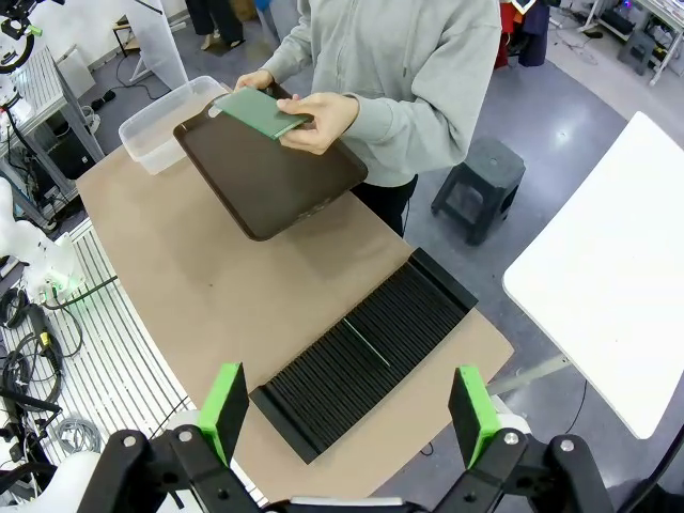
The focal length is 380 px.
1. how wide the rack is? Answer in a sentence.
I'd estimate 17.6 cm.
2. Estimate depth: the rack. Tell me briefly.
Approximately 74.8 cm.
